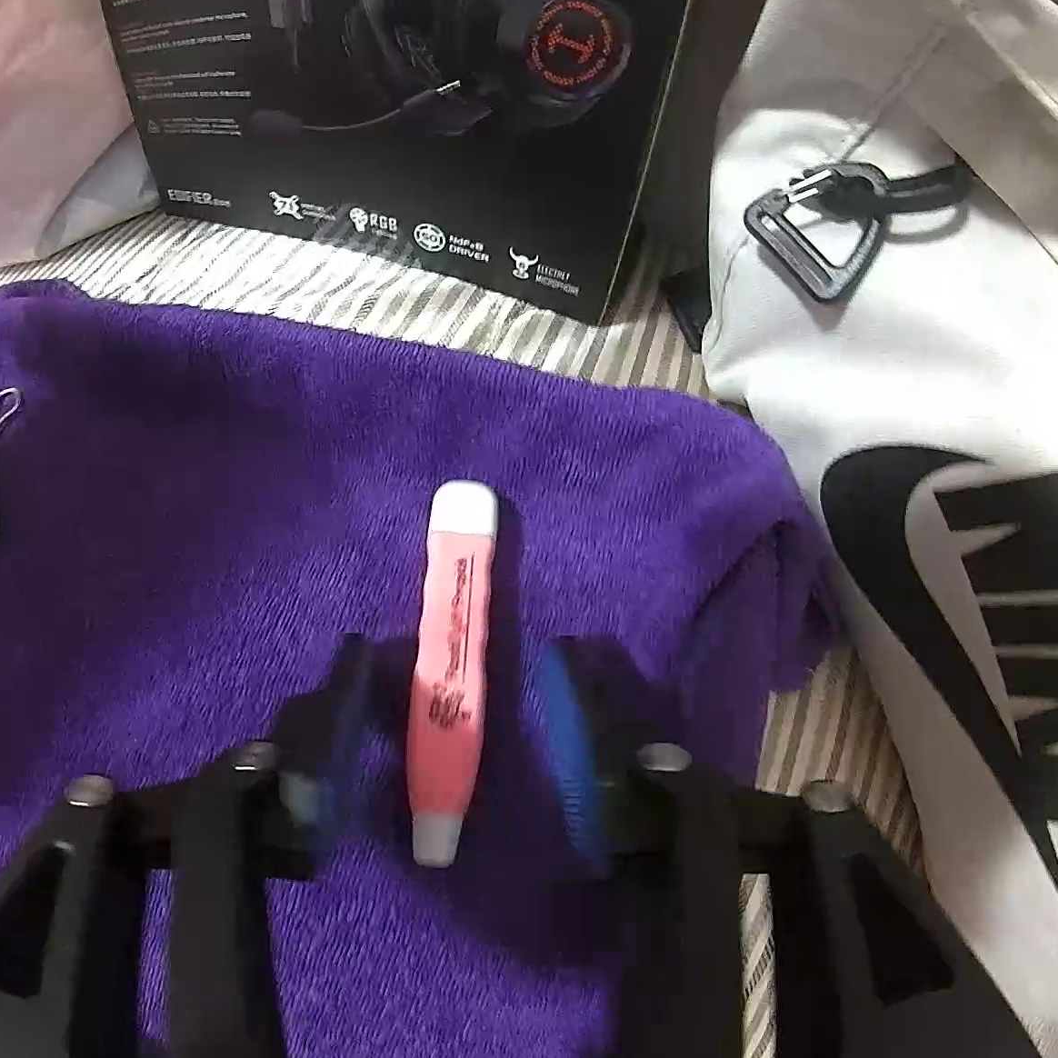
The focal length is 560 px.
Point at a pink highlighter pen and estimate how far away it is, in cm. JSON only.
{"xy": [454, 662], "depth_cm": 11.6}
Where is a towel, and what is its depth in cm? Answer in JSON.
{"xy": [228, 527], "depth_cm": 14.2}
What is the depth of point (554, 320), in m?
0.189
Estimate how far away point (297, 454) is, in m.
0.149
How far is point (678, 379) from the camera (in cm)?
17.9
